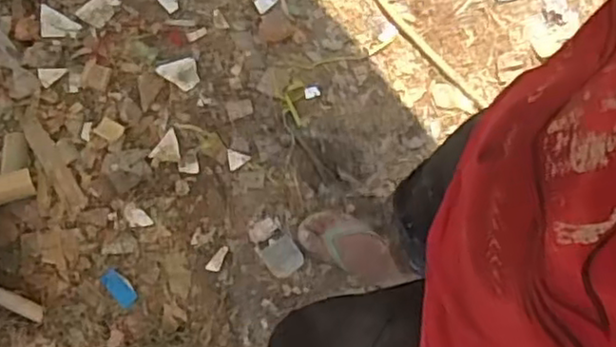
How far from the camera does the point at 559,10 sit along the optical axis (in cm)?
169.1

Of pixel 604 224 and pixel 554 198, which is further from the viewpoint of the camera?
pixel 554 198

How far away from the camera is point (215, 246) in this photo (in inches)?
57.08

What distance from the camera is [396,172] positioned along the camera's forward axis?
1.558 metres

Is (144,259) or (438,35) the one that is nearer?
(144,259)

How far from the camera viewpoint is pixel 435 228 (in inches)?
25.61

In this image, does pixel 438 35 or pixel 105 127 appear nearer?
pixel 105 127

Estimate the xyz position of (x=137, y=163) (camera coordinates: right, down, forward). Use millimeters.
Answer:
(-384, -23, 1467)

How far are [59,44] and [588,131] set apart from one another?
140.4 cm

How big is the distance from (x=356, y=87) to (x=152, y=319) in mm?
713

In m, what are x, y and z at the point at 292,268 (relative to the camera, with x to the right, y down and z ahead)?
(-0.037, 0.204, 1.462)

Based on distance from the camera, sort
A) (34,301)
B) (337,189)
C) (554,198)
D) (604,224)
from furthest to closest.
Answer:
(337,189) > (34,301) > (554,198) > (604,224)

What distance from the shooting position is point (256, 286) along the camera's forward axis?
1.434 meters

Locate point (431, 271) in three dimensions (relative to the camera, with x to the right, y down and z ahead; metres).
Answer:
(0.112, 0.089, 0.639)

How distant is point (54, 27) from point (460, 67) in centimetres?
98.7

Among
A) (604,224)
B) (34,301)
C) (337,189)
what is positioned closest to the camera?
(604,224)

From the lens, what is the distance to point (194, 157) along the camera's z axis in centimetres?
149.9

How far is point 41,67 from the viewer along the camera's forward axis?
1506mm

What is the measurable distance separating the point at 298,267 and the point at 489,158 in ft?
3.339

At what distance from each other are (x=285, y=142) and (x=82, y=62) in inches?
20.56

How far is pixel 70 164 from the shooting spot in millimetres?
1460

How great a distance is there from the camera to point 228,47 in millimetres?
1564

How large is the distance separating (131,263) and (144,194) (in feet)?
0.506
